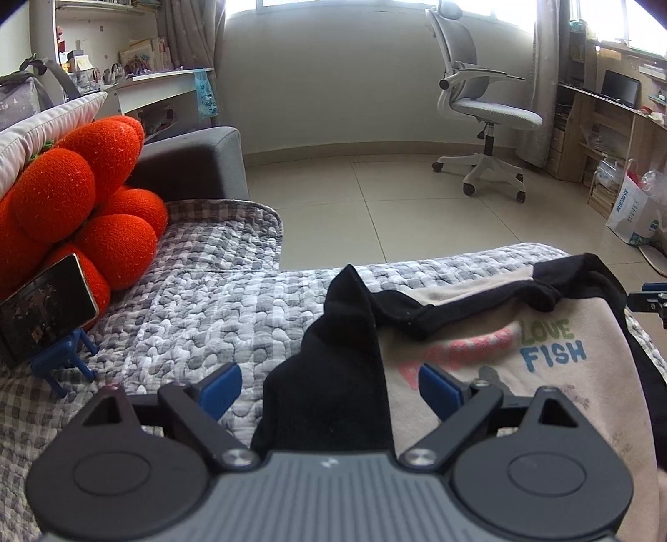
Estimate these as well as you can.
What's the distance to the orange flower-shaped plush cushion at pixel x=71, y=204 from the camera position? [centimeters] 26.7 centimeters
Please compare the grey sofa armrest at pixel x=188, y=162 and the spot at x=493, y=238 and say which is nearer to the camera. the grey sofa armrest at pixel x=188, y=162
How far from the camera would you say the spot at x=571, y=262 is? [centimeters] 29.0 centimeters
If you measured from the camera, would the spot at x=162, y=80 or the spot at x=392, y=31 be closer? the spot at x=162, y=80
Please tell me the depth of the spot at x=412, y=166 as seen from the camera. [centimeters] 174.1 centimeters
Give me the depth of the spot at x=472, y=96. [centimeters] 132.9 centimeters
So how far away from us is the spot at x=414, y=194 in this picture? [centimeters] 144.1 centimeters
